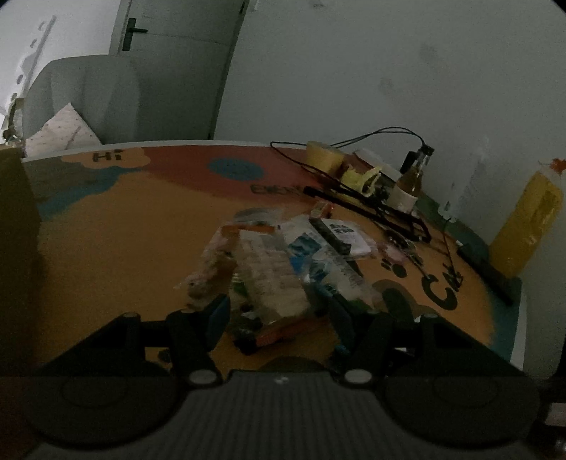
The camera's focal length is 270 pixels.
### At which pixel can you see a grey armchair, and how far away, in inches? Don't guess: give "can't see it" if it isn't shown.
(81,98), 25.7 inches

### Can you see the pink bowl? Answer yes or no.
no

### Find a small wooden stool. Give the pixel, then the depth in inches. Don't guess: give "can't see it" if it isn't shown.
can't see it

### i need the depth for pixel (464,266)
(Unit: inches)
15.4

